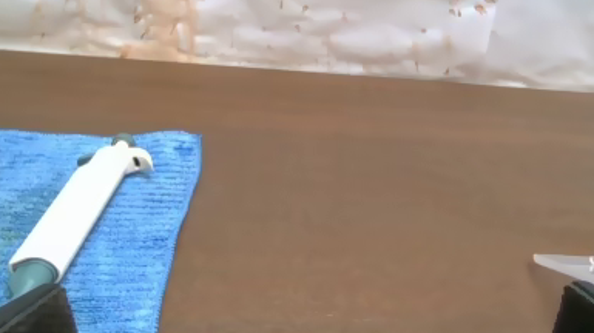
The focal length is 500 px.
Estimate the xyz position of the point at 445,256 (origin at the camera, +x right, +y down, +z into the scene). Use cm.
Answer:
(10.7, 6.4, 36.4)

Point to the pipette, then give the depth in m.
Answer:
[74,218], 0.333 m

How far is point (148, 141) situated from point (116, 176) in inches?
2.53

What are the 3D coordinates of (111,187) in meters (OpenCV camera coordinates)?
(-0.136, 0.015, 0.371)

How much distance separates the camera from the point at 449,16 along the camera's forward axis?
58.8 cm

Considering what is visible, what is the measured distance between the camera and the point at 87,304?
0.30 metres

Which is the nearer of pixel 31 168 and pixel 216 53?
pixel 31 168

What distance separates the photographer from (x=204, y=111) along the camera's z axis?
0.51 meters

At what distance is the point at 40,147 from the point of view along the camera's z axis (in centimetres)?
42.3

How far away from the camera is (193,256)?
1.118ft

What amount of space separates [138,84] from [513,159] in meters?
0.40

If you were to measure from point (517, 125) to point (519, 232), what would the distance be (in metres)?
0.19

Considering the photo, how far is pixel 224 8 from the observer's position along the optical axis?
579 mm

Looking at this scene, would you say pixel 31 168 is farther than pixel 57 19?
No

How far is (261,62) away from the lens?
61.4cm

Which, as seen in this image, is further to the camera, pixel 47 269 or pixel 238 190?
pixel 238 190

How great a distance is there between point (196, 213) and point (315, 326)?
0.13m

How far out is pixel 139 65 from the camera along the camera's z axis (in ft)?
1.93
